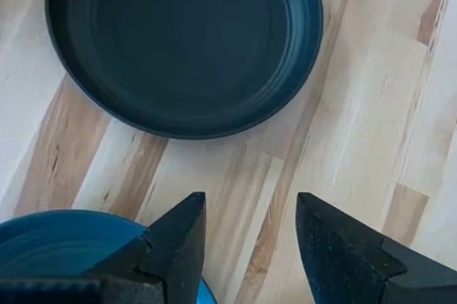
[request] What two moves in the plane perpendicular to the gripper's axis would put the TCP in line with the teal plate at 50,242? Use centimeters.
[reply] Left by 12.2 centimeters / down by 7.6 centimeters.
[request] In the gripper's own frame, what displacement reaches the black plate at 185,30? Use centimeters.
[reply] Left by 4.1 centimeters / up by 5.1 centimeters / forward by 18.3 centimeters.
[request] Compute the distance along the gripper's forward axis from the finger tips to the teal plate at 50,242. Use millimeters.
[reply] About 88 millimeters.
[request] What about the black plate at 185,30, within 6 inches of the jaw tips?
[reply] No.
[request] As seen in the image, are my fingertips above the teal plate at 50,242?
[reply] Yes.
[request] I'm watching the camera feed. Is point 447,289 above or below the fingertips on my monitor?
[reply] Below.
